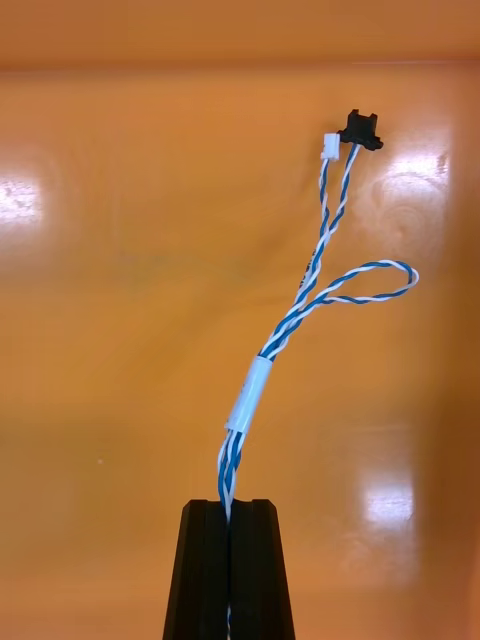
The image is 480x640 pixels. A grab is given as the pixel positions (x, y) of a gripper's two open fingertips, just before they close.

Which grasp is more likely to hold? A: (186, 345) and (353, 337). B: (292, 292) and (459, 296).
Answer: A

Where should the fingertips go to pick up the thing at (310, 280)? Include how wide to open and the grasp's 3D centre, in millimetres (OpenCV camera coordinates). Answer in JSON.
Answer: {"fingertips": [[267, 285], [285, 385]], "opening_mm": 39, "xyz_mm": [16, 6, 144]}

